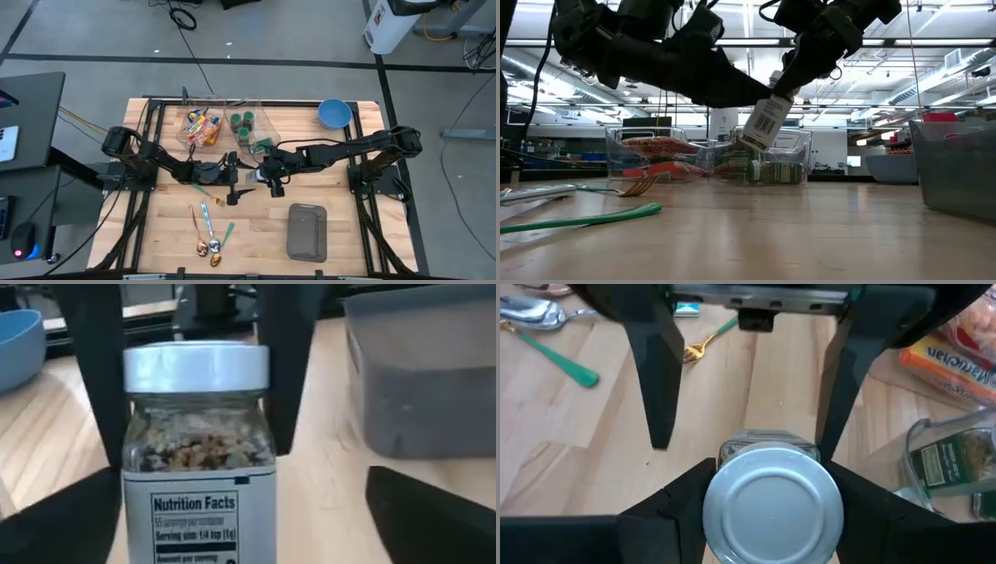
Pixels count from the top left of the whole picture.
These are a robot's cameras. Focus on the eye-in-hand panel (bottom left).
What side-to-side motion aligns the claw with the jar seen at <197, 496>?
1.4 centimetres left.
